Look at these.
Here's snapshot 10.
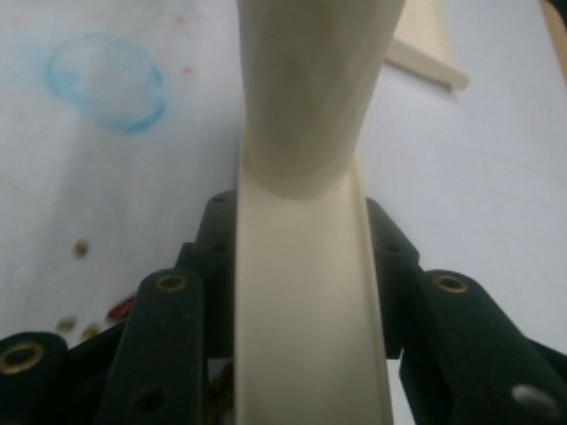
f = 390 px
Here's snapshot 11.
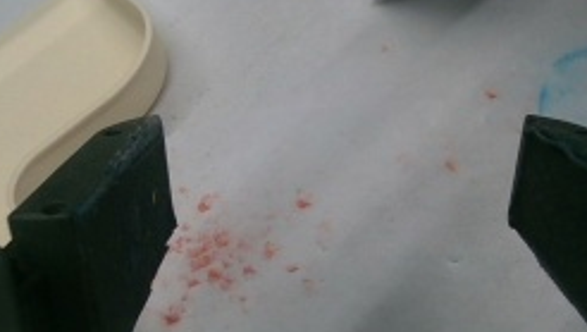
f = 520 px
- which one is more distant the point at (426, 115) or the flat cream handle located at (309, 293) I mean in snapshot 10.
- the point at (426, 115)
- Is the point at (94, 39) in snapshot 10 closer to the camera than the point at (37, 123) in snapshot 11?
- yes
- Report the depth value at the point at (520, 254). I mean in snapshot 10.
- about 0.254 m
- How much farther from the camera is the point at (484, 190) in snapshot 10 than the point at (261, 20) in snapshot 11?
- 0.051 m
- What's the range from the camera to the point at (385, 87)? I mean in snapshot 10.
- about 0.244 m
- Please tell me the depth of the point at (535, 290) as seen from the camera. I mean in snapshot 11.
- about 0.129 m
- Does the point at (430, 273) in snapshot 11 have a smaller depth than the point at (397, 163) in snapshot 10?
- yes
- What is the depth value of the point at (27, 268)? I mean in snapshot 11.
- about 0.076 m
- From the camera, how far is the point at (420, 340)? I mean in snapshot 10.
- about 0.071 m
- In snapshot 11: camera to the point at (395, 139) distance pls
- about 0.163 m
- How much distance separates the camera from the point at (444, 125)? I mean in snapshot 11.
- about 0.161 m
